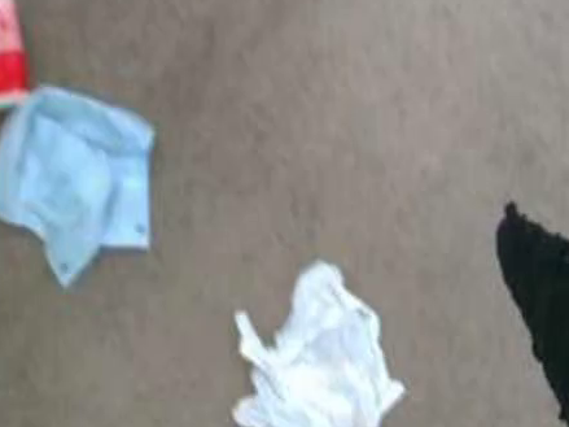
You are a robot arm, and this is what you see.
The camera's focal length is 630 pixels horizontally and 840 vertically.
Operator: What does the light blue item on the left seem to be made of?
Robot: Fabric, by its look
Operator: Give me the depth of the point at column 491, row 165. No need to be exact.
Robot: 53 centimeters
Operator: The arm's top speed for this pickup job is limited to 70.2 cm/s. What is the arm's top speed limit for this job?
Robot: The arm's top speed is limited to 70.2 cm/s.
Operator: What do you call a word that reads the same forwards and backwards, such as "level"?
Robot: A word like that is called a palindrome.
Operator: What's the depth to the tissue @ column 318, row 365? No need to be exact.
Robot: 45 centimeters
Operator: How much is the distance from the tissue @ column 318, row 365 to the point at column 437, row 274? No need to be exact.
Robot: 11 centimeters
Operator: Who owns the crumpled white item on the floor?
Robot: Can't tell from the photo
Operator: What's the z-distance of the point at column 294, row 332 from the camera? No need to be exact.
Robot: 46 centimeters
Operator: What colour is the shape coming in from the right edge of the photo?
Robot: The shape at the right edge is black.
